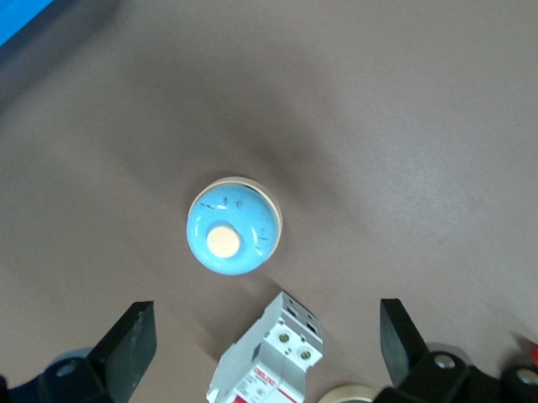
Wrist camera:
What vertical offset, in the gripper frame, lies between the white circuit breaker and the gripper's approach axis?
Down 5.9 cm
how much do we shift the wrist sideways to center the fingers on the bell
Left 2.4 cm
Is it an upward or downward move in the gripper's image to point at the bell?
Up
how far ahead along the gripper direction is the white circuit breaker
6.3 cm
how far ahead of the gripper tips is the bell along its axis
7.0 cm
